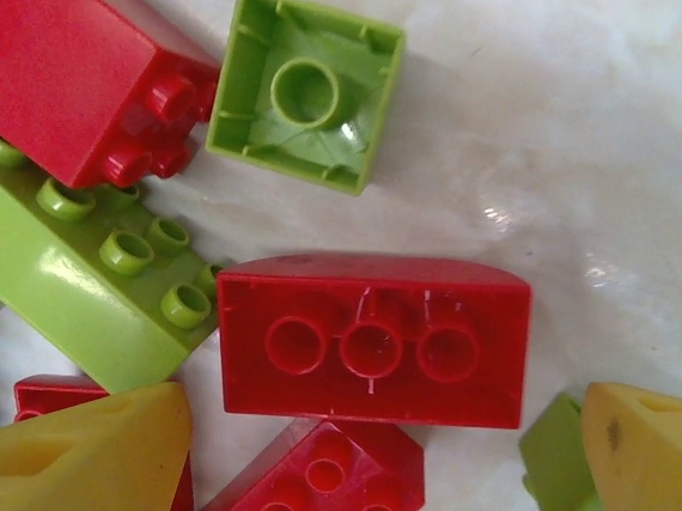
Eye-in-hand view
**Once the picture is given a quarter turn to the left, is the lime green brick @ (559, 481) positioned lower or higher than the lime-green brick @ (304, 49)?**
Higher.

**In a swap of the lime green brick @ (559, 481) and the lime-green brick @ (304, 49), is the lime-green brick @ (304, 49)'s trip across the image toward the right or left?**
Right.

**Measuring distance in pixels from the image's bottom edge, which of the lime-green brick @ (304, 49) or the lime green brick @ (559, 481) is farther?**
The lime-green brick.

